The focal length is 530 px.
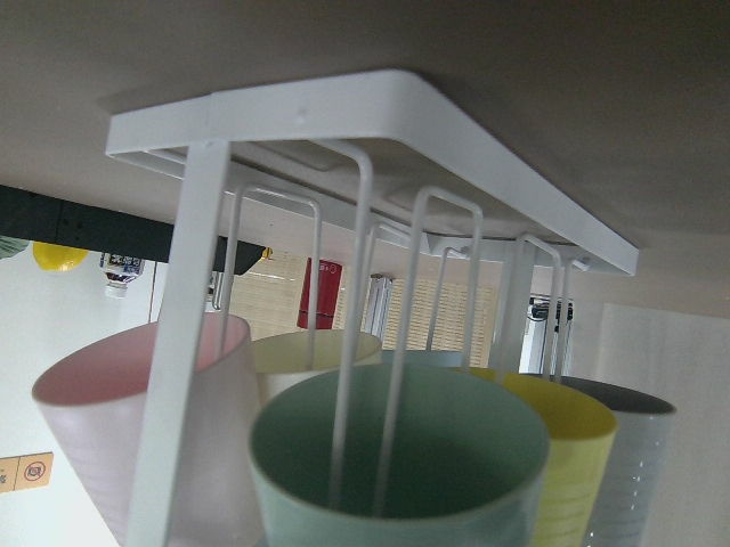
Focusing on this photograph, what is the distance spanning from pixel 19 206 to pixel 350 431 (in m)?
0.479

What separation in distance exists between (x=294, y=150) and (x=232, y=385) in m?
0.088

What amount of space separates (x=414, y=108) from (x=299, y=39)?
0.091ft

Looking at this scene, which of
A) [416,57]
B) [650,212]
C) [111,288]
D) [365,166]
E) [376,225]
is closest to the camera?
[416,57]

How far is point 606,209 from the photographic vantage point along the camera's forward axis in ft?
0.674

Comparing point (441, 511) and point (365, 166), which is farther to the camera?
point (441, 511)

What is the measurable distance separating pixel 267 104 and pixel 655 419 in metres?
0.198

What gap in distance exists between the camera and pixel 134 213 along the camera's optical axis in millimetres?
564

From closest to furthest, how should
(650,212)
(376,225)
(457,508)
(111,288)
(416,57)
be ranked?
1. (416,57)
2. (457,508)
3. (650,212)
4. (376,225)
5. (111,288)

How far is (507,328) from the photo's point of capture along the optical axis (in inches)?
9.71

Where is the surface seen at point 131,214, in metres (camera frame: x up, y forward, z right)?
(0.069, 0.588, -0.259)

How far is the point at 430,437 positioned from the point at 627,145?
0.366ft

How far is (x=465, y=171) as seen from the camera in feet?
0.444

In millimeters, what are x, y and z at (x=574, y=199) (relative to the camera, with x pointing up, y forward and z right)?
(29, 199, 78)

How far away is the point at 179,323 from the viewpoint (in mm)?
147

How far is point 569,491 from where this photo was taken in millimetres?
171

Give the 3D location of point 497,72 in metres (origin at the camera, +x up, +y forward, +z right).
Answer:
(0.041, 0.107, 0.027)

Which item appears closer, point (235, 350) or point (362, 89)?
point (362, 89)

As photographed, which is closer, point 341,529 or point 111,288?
point 341,529

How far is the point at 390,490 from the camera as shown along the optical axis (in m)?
0.188

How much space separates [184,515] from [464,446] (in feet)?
0.318

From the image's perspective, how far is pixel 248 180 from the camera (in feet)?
0.786

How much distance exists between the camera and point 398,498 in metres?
0.187
